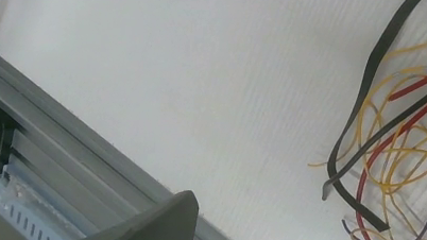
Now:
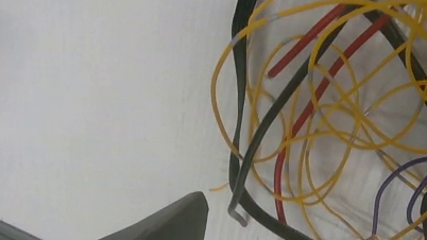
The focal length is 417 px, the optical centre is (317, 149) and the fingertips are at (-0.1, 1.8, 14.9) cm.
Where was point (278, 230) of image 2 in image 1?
[356, 206]
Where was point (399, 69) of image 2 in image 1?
out of view
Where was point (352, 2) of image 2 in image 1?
out of view
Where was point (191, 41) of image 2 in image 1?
[329, 54]
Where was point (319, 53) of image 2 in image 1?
out of view
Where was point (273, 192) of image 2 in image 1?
[360, 177]
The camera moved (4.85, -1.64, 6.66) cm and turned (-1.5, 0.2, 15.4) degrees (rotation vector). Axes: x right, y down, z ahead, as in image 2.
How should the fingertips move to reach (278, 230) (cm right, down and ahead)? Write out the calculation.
In image 1: (356, 206)
Lens distortion: small
Corrected for the turn = (356, 206) rotated by (1.5, -0.2, -15.4) degrees = (367, 183)
Disparity in x = 367 − 278 = 89 px
Pixels from centre = 367 − 317 = 50 px
Depth = (focal length × move right − pixels from centre × move ahead) / disparity = (417 × 4.85 − 50 × 6.66) / 89 = (2022.45 − 333) / 89 = 1689.45 / 89 = 19.0 cm
Right of the camera = (x − centre x) × depth / focal length = (278 − 317) × 19.0 / 417 = -1.8 cm
Down from the camera = (y − centre y) × depth / focal length = (230 − 149) × 19.0 / 417 = 3.7 cm
From the fingertips = (right, down, depth) − fingertips = (-1.8, 3.7, 19.0) − (-0.1, 1.8, 14.9) = (-1.7, 1.9, 4.1) cm
Between the fingers? no
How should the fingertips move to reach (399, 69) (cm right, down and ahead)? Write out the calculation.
In image 1: out of view, so can't triangulate
Depth ≈ 17.1 cm
Right of the camera = (x − centre x) × depth / focal length = (399 − 317) × 17.1 / 417 = 3.4 cm
Down from the camera = (y − centre y) × depth / focal length = (69 − 149) × 17.1 / 417 = -3.3 cm
From the fingertips = (right, down, depth) − fingertips = (3.4, -3.3, 17.1) − (-0.1, 1.8, 14.9) = (3.5, -5.1, 2.2) cm
Between the fingers? no
